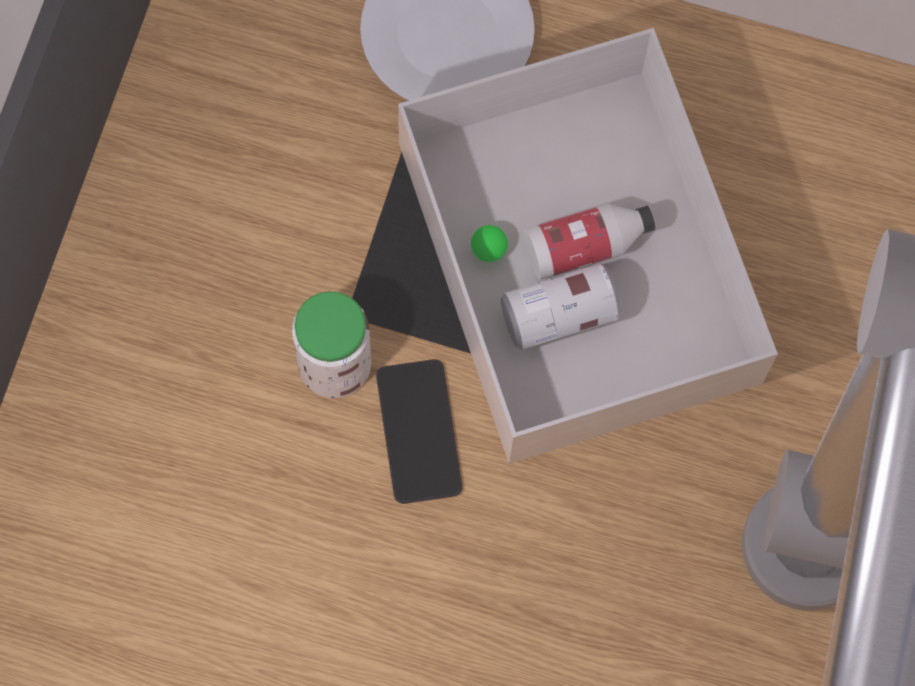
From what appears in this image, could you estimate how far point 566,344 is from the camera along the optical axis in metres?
2.68

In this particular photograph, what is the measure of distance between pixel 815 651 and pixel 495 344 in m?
0.49

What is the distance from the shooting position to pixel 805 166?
9.031 ft

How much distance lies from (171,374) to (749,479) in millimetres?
656

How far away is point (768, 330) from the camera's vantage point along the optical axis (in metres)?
2.69

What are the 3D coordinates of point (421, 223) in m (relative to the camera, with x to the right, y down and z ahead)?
(-0.041, -0.137, 2.724)

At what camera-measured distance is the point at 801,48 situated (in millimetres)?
2795

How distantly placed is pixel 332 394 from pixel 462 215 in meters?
0.26

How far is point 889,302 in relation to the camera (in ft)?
6.49

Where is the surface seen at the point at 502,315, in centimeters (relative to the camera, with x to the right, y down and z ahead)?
(5.1, -3.1, 269.2)

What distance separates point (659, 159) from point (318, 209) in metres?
0.40

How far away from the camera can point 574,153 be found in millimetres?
2749

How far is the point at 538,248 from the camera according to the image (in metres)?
2.65

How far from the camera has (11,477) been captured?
263.2 cm

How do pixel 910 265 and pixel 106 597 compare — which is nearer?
pixel 910 265

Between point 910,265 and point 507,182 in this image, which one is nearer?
point 910,265

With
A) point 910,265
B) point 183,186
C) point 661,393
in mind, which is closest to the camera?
point 910,265
